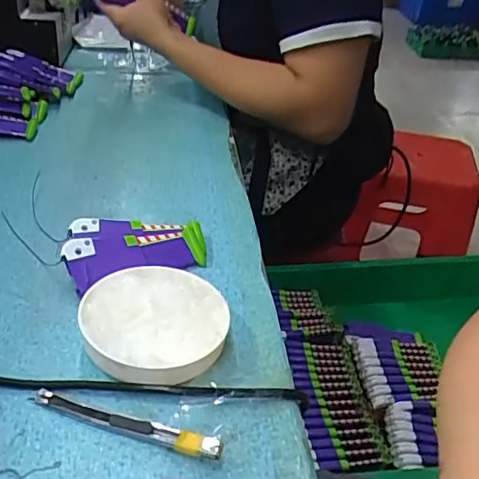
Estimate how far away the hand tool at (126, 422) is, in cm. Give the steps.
Opposite edges: (34, 399), (221, 451)
Actual span across the line of sight ≈ 12.2 cm
Span in the image = √((221 - 34)² + (451 - 399)²) = 194 px
Focal length ≈ 550 px
Distance = focal length · actual span / span in the image = 550 · 12.2 / 194 = 34.6 cm
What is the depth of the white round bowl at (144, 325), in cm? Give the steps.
Opposite edges: (77, 325), (230, 325)
Actual span across the line of sight ≈ 11.3 cm
Span in the image = 230 - 77 = 153 px
Distance = focal length · actual span / span in the image = 550 · 11.3 / 153 = 40.6 cm
